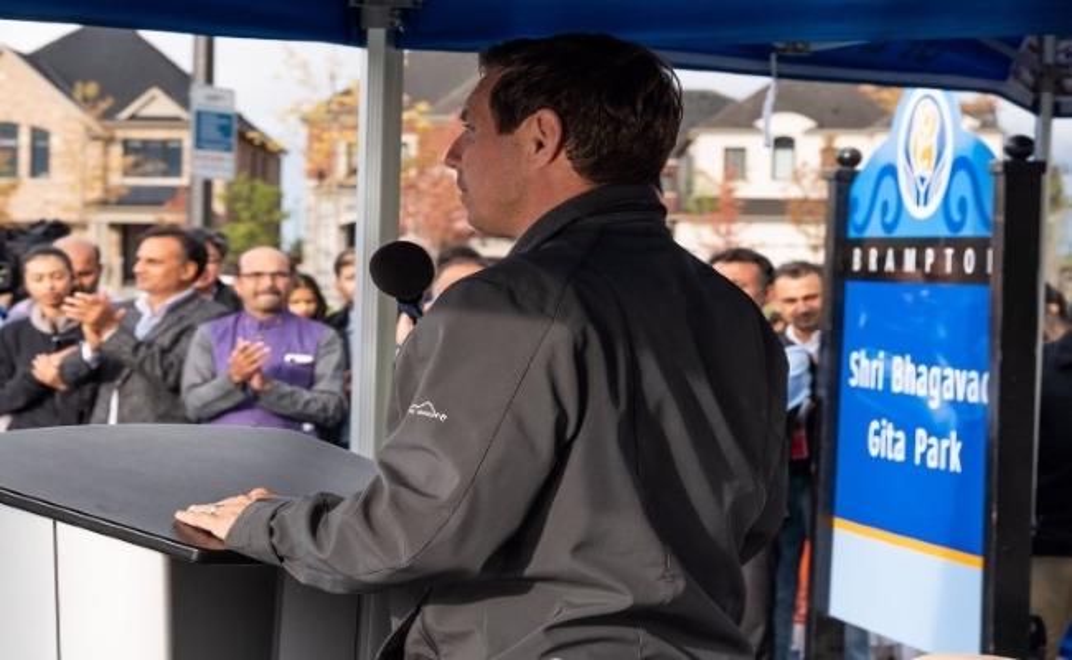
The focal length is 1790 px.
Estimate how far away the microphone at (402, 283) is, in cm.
269.5
